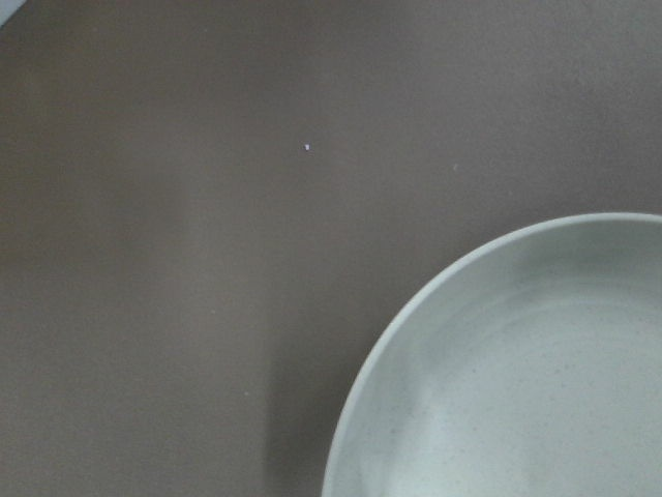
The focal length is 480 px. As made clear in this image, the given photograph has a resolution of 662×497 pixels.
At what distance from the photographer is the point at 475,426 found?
0.169m

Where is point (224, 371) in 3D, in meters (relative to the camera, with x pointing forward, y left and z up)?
(0.175, 0.039, -0.044)

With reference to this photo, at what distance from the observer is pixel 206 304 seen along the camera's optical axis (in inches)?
7.10

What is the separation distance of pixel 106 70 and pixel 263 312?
0.404ft

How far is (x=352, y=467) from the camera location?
156 millimetres

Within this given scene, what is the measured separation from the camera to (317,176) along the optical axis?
0.193 meters

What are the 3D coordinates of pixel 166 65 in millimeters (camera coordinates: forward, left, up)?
(203, 70, 78)

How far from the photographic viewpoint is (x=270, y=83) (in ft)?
0.663

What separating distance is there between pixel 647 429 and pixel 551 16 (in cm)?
17.2

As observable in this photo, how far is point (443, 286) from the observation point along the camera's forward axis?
0.163 m

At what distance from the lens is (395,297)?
0.182 metres

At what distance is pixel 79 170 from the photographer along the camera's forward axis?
192 mm

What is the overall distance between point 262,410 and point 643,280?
0.147m

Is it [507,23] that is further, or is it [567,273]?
[507,23]

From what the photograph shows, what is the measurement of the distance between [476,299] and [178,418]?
11.4cm

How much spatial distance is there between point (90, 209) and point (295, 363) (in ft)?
0.329

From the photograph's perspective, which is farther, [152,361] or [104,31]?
[104,31]

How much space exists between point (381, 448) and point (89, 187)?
0.148 m

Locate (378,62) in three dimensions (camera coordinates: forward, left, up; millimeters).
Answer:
(205, -20, 80)

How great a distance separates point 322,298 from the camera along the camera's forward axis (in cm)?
18.2

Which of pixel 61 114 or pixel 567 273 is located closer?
pixel 567 273
